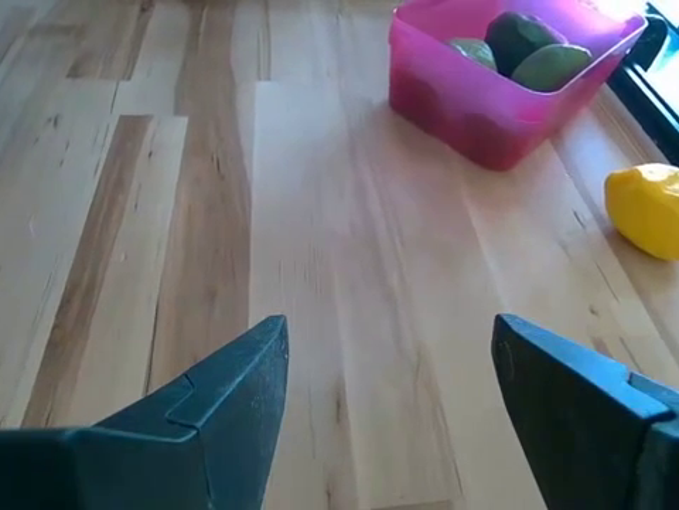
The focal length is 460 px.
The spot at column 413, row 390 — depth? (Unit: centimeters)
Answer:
Approximately 21.2 centimeters
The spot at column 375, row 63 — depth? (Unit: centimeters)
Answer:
Approximately 38.9 centimeters
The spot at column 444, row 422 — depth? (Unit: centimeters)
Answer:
Approximately 20.4 centimeters
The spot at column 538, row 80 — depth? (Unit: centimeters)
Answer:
Approximately 32.4 centimeters
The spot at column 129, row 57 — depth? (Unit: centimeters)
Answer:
Approximately 35.3 centimeters
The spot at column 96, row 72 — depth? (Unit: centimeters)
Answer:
Approximately 33.5 centimeters
